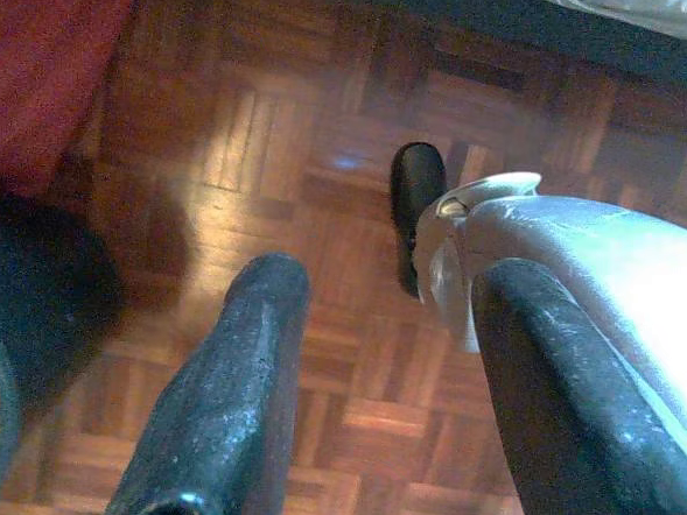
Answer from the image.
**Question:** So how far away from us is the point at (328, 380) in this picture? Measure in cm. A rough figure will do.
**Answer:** approx. 68 centimetres

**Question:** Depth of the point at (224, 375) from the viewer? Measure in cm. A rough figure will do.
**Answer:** approx. 6 centimetres

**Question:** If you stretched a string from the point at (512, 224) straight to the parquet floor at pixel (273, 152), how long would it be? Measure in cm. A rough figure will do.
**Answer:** approx. 46 centimetres

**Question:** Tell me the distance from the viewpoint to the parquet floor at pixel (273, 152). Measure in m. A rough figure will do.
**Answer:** approx. 0.59 metres

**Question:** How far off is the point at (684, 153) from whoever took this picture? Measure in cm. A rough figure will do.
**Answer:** approx. 61 centimetres

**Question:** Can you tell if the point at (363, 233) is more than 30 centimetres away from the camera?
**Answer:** yes

